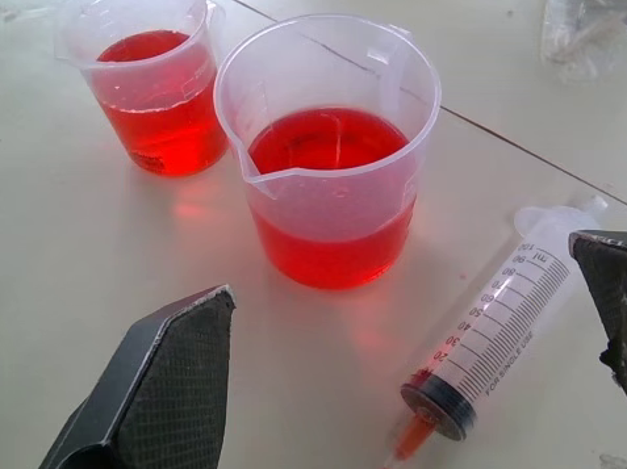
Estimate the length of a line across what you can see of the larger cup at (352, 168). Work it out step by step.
Physical span ~ 12.2 cm
Endpoints: (300, 17), (387, 268)
Span in the image = sqrt((387 - 300)**2 + (268 - 17)**2) = 266 px
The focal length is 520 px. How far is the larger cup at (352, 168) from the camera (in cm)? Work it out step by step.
Distance = focal length * physical span / span in the image = 520 * 12.2 / 266 = 23.8 cm
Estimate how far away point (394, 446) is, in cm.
22.3
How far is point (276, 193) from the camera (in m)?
0.20
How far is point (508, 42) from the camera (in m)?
0.38
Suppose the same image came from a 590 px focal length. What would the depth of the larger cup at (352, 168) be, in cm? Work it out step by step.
Distance = focal length * physical span / span in the image = 590 * 12.2 / 266 = 27.1 cm
